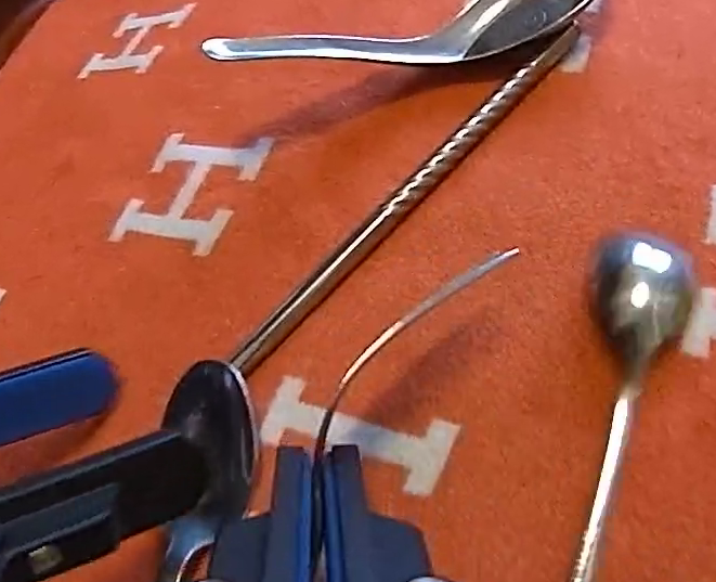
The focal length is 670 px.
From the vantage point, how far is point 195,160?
0.697 ft

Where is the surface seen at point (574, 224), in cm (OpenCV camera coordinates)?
(5.2, -1.6, 15.2)

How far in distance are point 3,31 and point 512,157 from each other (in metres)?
0.398

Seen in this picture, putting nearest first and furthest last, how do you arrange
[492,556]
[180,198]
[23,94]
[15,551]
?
[15,551] → [492,556] → [180,198] → [23,94]

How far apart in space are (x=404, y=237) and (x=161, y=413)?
78 millimetres

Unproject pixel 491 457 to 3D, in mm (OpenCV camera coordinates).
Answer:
(28, 34, 133)

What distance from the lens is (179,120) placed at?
227 mm

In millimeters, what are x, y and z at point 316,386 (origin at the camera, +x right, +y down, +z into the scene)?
(-10, 23, 156)

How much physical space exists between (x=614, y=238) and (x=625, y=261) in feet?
0.034

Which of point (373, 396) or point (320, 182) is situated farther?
point (320, 182)

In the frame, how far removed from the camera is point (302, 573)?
8.6cm

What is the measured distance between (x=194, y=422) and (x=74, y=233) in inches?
4.24

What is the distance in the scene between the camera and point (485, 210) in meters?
0.163

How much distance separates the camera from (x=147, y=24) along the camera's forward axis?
27.6cm

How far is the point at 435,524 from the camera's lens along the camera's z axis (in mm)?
130

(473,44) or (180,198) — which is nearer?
(473,44)

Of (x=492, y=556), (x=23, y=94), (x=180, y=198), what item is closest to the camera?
(x=492, y=556)

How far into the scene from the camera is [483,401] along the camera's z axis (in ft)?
0.458

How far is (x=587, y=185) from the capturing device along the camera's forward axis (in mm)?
156

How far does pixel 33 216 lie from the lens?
236 mm

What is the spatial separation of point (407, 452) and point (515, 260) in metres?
0.051

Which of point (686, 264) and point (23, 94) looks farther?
point (23, 94)

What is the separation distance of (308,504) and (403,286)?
70 mm
